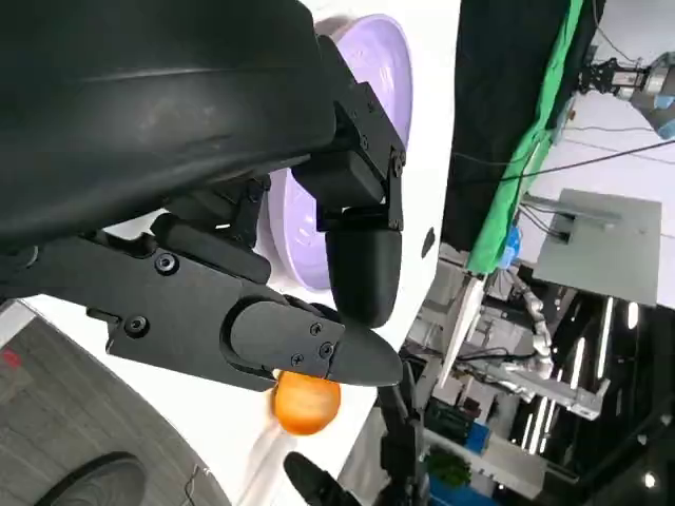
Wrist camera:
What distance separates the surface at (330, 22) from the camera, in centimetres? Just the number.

26.0

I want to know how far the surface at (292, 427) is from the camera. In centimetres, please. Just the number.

40.2

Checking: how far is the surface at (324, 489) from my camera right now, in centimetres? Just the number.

35.5

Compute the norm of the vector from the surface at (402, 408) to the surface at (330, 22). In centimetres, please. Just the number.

30.6

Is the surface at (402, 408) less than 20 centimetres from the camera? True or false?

false

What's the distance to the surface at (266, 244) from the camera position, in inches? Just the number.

11.4

